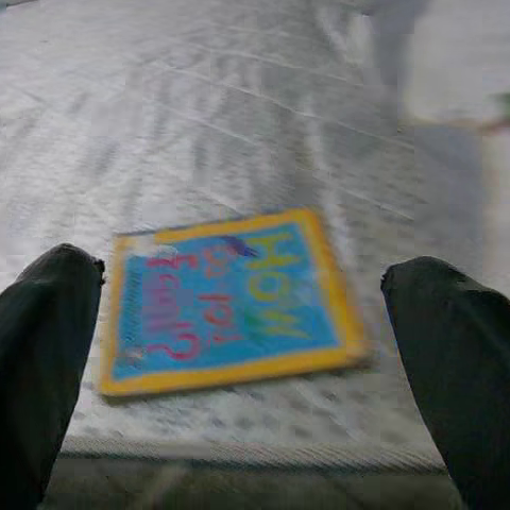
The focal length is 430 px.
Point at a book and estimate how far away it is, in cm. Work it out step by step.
Position in the image: (239, 300)
Edge pixels: (107, 319), (344, 284)
Size in the image = √((344 − 107)² + (319 − 284)²) = 240 px
True size ≈ 18.9 cm
Distance = focal length × true size / size in the image = 430 × 18.9 / 240 = 33.9 cm
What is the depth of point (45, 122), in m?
0.661
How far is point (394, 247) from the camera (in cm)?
35.8
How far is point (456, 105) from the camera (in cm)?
31.3
